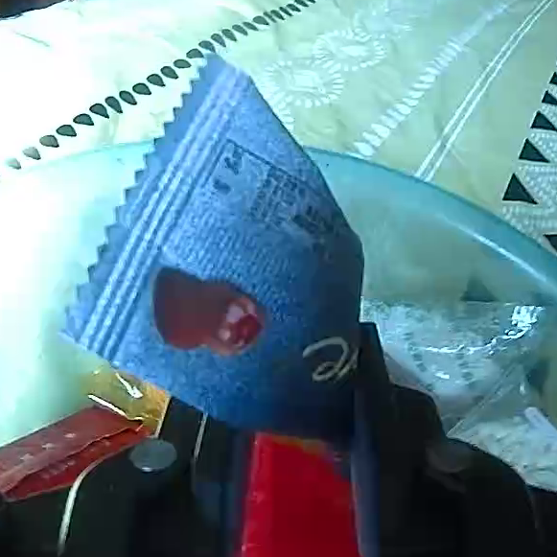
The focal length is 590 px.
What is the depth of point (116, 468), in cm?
7.3
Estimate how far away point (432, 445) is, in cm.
7.9
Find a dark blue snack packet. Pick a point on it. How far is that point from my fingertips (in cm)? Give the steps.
Where the fingertips would meet: pixel (291, 353), depth ~ 13.1 cm
Dark blue snack packet: pixel (220, 290), depth ~ 8.0 cm
Ahead = object depth - fingertip depth = 8.0 - 13.1 = -5.1 cm
Right of the fingertips ~ -1.0 cm
Down from the fingertips ~ -2.2 cm
Total distance = sqrt(ahead**2 + right**2 + down**2) = sqrt((-5.1)**2 + (-1.0)**2 + (-2.2)**2) = 5.6 cm
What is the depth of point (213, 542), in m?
0.066
